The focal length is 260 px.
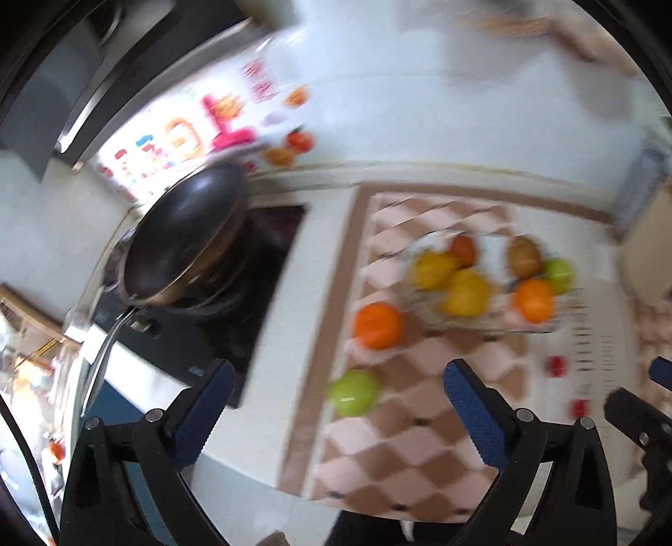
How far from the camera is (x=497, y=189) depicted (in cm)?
41.8

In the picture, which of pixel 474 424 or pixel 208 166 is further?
pixel 208 166

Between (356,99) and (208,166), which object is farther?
(208,166)

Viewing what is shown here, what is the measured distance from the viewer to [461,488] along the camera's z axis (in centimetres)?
21.5

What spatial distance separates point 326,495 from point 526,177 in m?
0.628

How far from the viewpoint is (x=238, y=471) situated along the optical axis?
0.936 ft

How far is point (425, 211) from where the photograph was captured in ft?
1.423

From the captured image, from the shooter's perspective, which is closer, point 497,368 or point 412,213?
point 497,368

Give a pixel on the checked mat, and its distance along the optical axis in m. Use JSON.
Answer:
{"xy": [403, 441], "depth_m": 0.268}

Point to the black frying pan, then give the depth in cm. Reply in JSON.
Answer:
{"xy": [185, 229], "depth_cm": 46.8}

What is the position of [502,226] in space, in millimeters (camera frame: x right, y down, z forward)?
(293, -104, 382)

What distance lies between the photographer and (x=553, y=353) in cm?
26.2

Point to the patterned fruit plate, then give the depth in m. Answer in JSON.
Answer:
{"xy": [542, 326], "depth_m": 0.272}

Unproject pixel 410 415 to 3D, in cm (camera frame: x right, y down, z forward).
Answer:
(9.1, 16.2, 28.3)

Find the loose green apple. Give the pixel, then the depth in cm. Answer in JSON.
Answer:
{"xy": [355, 393], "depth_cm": 27.7}

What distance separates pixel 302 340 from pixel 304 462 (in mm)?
177

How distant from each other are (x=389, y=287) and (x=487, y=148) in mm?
317

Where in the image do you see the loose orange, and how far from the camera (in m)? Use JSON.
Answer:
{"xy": [378, 326], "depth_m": 0.309}

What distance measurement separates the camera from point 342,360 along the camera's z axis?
340mm

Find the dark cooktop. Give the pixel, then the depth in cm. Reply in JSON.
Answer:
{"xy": [235, 303], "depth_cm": 42.6}

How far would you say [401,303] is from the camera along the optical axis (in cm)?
36.0

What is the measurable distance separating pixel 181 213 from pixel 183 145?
193 mm

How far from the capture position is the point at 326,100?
1.177ft
